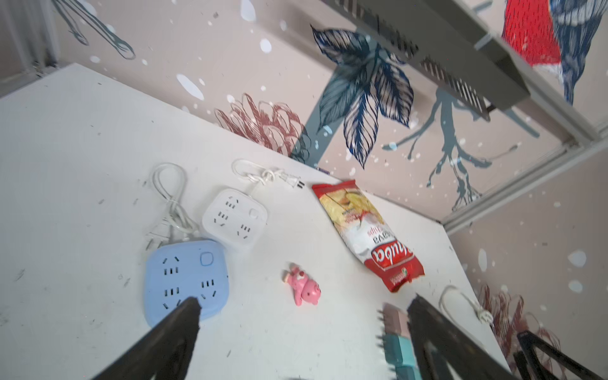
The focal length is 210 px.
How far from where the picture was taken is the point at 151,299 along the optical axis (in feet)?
0.834

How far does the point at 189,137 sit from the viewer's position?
46.5cm

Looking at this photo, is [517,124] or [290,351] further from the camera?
[517,124]

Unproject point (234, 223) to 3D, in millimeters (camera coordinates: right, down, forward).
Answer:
(-116, 61, 361)

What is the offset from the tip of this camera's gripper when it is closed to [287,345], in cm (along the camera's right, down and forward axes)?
(-2.3, 17.4, 22.6)

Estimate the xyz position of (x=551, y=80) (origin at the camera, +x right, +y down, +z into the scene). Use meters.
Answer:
(0.557, -0.217, 0.476)

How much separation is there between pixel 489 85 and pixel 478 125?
290 millimetres

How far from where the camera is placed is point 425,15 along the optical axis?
26.6 cm

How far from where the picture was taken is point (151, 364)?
67 millimetres

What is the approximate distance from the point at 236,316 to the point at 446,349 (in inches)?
12.16

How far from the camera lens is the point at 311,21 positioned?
1.367 feet

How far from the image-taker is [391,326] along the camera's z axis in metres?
0.404

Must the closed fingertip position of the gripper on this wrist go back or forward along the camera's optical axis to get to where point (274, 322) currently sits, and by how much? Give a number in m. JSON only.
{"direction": "forward", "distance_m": 0.237}

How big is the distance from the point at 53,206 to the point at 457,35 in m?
0.578

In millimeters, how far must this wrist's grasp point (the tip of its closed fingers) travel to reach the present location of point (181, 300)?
244

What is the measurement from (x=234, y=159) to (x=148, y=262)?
0.265m

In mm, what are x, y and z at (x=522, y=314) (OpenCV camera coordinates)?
(580, 320, 562)

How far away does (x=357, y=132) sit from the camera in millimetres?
578

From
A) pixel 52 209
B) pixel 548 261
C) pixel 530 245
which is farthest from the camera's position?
pixel 530 245

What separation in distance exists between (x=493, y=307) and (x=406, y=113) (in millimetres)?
591

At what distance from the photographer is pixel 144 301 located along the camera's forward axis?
251 millimetres

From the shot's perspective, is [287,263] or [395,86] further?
[395,86]

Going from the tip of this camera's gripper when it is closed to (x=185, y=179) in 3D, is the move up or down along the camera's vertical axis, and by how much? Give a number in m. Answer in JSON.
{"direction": "up", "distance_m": 0.061}

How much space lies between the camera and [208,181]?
423mm

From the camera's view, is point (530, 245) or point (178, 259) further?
point (530, 245)

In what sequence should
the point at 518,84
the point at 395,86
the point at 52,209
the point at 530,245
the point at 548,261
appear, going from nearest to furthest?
1. the point at 52,209
2. the point at 518,84
3. the point at 395,86
4. the point at 548,261
5. the point at 530,245

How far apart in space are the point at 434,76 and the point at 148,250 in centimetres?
49.5
